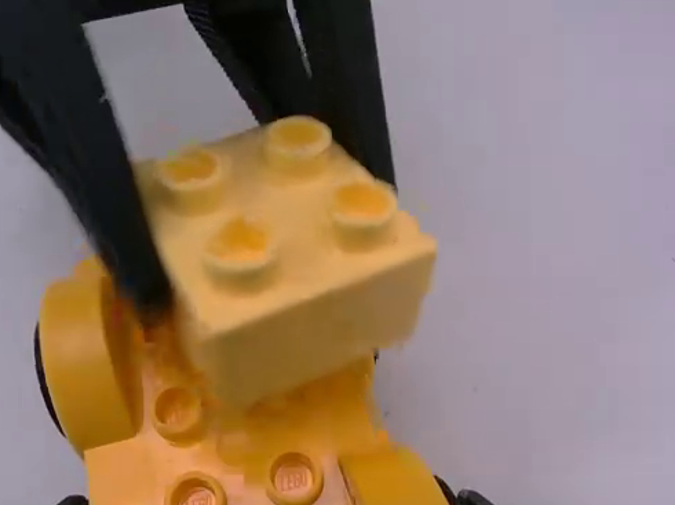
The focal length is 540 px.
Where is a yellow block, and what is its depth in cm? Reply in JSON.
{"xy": [295, 259], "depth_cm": 6.8}
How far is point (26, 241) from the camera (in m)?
0.16
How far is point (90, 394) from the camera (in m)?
0.08
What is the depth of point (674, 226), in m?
0.14
